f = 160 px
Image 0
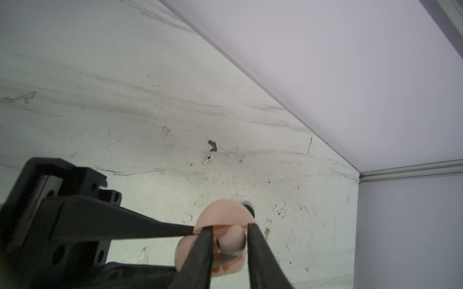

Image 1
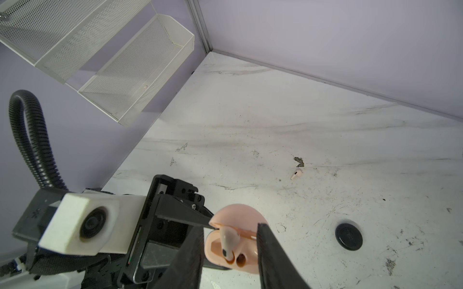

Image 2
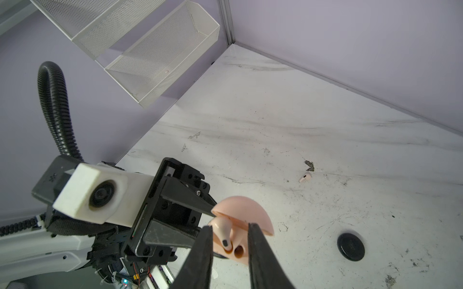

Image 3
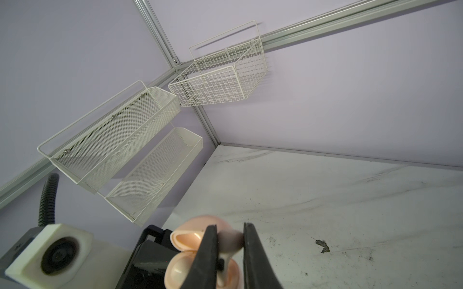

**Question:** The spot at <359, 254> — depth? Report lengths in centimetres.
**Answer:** 35.6 cm

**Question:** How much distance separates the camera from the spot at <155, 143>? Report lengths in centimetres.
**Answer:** 61.7 cm

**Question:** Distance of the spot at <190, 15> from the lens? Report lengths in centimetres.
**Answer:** 50.5 cm

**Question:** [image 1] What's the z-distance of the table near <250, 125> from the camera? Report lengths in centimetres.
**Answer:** 53.3 cm

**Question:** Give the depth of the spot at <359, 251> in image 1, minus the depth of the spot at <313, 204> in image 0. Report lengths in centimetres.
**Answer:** -17.2 cm

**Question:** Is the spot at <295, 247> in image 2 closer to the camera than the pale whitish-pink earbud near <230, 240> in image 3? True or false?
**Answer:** False

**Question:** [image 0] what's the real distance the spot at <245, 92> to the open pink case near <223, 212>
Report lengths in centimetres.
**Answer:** 47.3 cm

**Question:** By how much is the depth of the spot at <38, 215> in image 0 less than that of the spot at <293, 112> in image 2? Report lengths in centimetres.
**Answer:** 44.4 cm

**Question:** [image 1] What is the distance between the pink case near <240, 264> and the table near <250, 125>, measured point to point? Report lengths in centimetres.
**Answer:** 44.4 cm

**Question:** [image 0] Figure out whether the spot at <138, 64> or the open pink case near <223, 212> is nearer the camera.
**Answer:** The open pink case near <223, 212>

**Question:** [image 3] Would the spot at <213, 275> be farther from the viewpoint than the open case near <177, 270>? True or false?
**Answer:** False

